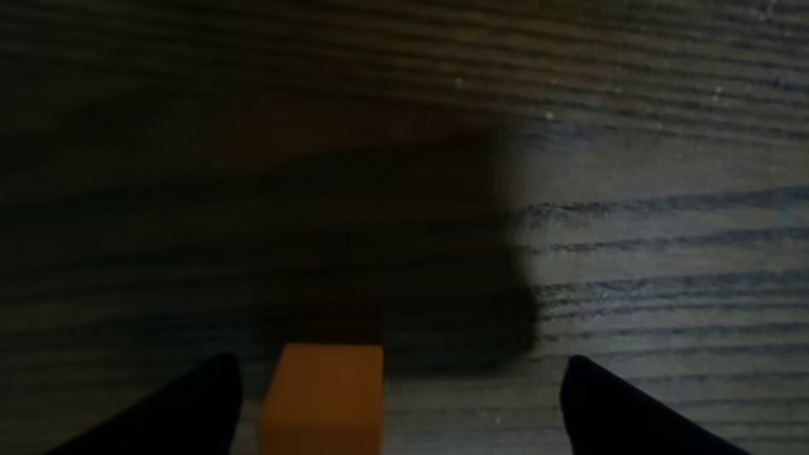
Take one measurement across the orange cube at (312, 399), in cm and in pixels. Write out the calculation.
Actual span ≈ 2.6 cm
Opposite edges: (264, 399), (382, 399)
Span in the image = 382 - 264 = 118 px
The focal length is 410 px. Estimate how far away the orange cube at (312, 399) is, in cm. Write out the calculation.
Depth = focal length × actual span / span in the image = 410 × 2.6 / 118 = 9.0 cm
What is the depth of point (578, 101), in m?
0.089
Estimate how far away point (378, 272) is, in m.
0.101
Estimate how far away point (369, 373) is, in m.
0.097
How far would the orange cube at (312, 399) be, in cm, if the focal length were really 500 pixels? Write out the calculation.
Depth = focal length × actual span / span in the image = 500 × 2.6 / 118 = 11.0 cm
